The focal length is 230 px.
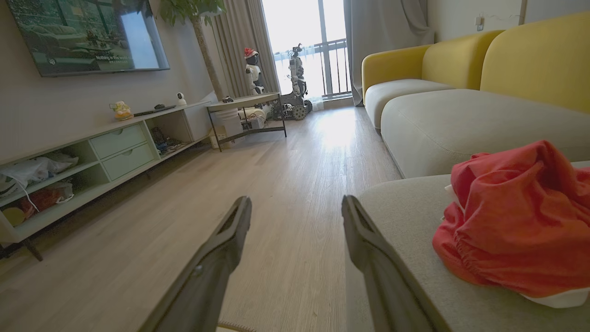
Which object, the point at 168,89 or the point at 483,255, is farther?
the point at 168,89

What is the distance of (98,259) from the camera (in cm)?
101.5

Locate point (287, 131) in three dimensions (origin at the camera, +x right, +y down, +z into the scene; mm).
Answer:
(-79, -392, 2663)

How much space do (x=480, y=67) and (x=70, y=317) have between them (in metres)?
2.328

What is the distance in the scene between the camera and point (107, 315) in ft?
2.369

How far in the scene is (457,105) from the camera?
1.007 meters

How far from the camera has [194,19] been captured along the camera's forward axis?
8.570 ft

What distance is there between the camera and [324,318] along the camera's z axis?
0.603 m

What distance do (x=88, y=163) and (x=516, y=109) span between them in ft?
7.094

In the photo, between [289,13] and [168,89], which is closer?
[168,89]

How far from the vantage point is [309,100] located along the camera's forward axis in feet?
11.571

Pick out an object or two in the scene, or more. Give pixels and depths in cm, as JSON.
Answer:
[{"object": "red clothing", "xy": [520, 221], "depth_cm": 19.4}, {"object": "side table", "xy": [244, 103], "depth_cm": 220.1}]

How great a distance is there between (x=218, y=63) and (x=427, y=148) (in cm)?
320.4

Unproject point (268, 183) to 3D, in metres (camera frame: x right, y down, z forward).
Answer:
(-0.163, 0.114, 1.451)

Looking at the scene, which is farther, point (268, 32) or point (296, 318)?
point (268, 32)

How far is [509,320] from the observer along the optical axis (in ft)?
0.682

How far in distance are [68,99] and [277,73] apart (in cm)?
267.1

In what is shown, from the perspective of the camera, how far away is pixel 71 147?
1.400 m
